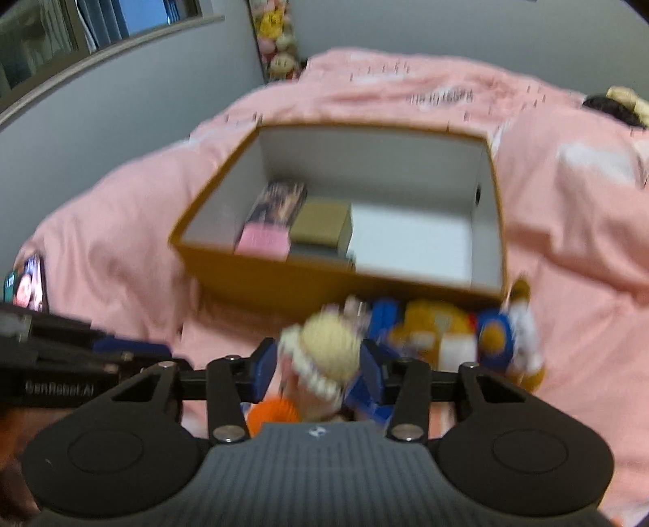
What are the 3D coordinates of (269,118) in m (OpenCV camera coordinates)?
(-0.097, -0.300, 0.534)

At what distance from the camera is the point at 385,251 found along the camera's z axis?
1.177 feet

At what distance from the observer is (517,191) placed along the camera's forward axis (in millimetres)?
275

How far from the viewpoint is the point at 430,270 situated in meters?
0.333

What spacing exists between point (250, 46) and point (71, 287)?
211.2cm

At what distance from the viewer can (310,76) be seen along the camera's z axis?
89.0 cm

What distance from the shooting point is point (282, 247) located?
0.366 metres

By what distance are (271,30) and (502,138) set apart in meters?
1.904

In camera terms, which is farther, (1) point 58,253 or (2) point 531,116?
(2) point 531,116

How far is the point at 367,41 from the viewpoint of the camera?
154.7 cm

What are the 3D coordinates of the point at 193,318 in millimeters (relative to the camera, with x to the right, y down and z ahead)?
(-149, 55, 339)

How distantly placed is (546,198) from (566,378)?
7.16 inches

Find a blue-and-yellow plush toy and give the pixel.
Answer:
(441, 336)

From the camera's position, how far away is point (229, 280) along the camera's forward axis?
0.295 m

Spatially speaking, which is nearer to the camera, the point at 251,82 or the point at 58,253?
the point at 58,253

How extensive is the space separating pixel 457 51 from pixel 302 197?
1.803 metres

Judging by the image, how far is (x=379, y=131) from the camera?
0.336 metres
